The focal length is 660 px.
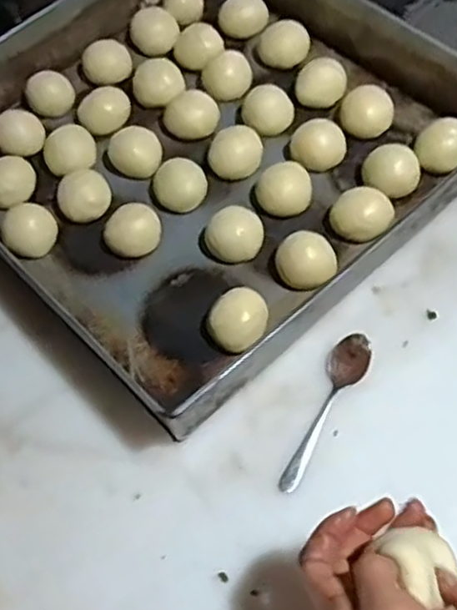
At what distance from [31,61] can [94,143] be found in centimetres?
11.2

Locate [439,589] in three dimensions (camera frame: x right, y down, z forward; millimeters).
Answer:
(112, 150, 334)

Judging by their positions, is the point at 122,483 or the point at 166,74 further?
the point at 166,74

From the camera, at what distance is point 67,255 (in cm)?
58.5

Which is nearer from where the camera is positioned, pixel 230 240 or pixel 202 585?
pixel 202 585

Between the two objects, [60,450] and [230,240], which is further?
[230,240]

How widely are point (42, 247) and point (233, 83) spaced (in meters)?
0.252

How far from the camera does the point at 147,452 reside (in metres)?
0.486

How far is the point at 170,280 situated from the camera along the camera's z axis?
569 mm

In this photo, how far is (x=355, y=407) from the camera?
495mm

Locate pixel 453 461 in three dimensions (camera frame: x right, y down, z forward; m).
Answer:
(0.165, 0.114, 0.474)

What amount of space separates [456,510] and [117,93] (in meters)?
0.486

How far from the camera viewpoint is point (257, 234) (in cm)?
56.9

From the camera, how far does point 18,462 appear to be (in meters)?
0.489

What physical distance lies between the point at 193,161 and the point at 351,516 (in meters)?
0.361

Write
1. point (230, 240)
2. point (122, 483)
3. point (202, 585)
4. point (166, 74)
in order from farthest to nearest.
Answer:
point (166, 74)
point (230, 240)
point (122, 483)
point (202, 585)

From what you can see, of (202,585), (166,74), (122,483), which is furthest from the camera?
(166,74)

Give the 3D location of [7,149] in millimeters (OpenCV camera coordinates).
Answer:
(-208, -144, 634)

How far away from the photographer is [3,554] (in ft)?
1.496

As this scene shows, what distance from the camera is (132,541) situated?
45.6 centimetres

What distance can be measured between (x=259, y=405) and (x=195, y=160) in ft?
0.827

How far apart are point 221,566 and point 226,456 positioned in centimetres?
8.0

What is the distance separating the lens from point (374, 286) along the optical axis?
21.82 inches
